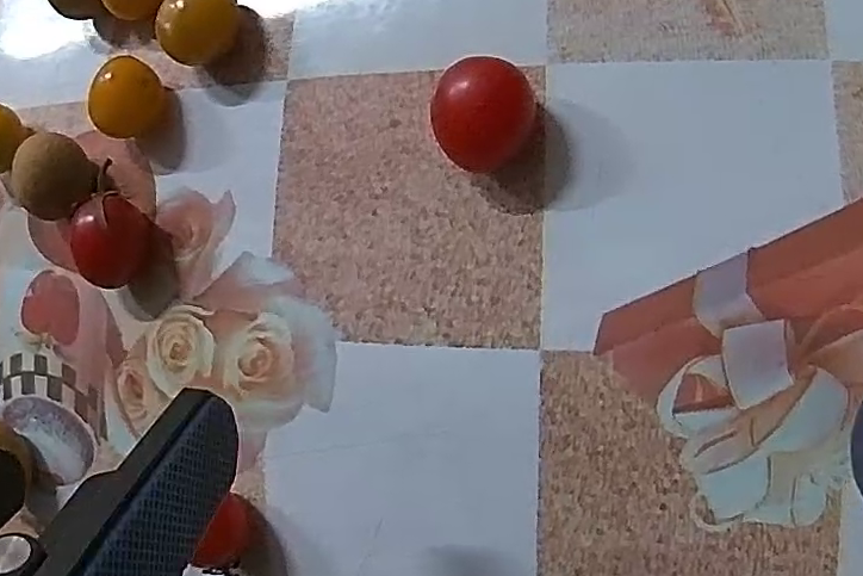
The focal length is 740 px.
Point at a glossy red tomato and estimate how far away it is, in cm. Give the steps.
Position in the image: (483, 112)
Opposite edges: (443, 150), (521, 72)
Size in the image = √((521 − 443)² + (150 − 72)²) = 110 px
Physical size ≈ 2.3 cm
Distance = focal length × physical size / size in the image = 740 × 2.3 / 110 = 15.5 cm
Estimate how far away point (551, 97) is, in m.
0.164
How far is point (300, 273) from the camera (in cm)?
16.4
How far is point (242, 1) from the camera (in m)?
0.182
